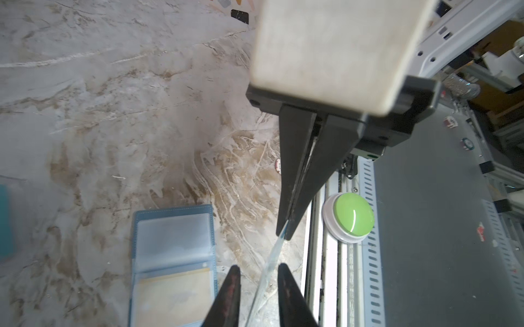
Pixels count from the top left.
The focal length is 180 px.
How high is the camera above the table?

29.8 cm.

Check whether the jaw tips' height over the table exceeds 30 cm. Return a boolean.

False.

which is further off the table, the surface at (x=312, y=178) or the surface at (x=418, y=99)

The surface at (x=418, y=99).

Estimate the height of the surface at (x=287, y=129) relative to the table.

21.6 cm.

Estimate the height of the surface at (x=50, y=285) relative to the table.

0.0 cm.

